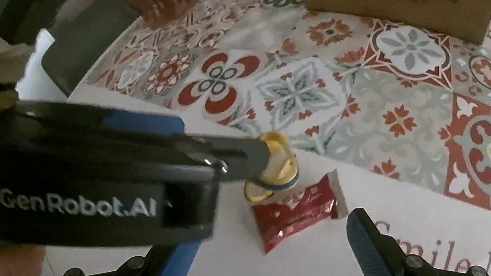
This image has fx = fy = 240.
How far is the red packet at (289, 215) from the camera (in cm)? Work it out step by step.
Real size ≈ 5.8 cm
Endpoints: (257, 230), (342, 192)
Size in pixels = sqrt((342 - 257)^2 + (230 - 192)^2) = 93 px
Depth = focal length * real size / size in pixels = 240 * 5.8 / 93 = 15.0 cm
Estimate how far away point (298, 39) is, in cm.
25.2
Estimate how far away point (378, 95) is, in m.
0.190
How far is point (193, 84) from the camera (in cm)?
25.9
